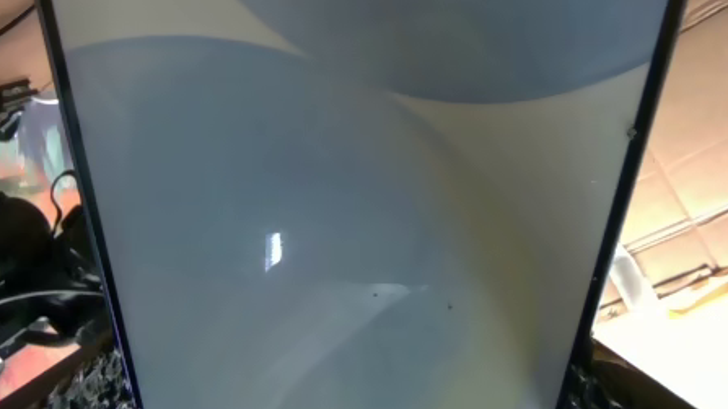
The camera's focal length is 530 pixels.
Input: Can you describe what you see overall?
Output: A large, glossy grey-blue panel with thin dark edges fills most of the view, with big rounded shapes and a small bright reflection on it. Dark equipment and cables are visible on the left, and pale tile-like surfaces and a very bright area are on the right.
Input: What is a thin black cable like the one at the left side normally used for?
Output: Carrying power or signals
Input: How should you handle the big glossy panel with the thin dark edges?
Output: Hold it gently by its edges and avoid pressing on or scratching the shiny surface.
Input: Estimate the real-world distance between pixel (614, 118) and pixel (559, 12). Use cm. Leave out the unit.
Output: 1.6
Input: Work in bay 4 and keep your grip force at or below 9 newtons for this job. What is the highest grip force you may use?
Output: I may use a grip force of up to 9 newtons.
